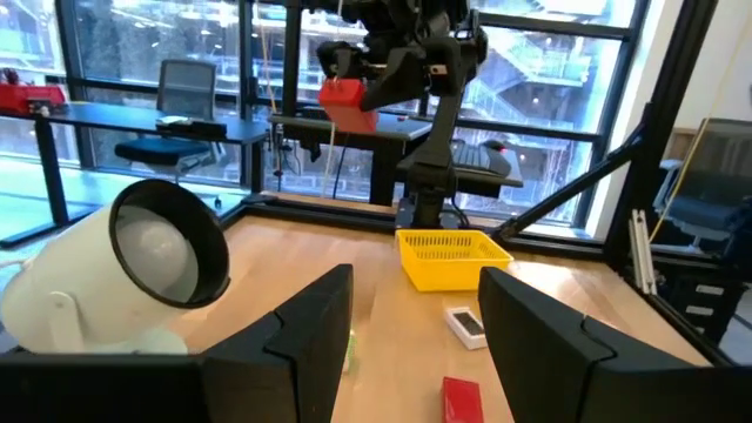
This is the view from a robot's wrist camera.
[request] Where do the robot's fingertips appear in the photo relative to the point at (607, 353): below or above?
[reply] above
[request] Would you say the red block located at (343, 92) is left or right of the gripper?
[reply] left
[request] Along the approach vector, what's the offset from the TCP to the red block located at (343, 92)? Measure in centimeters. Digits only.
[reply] 32.6
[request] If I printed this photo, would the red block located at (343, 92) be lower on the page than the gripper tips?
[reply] no
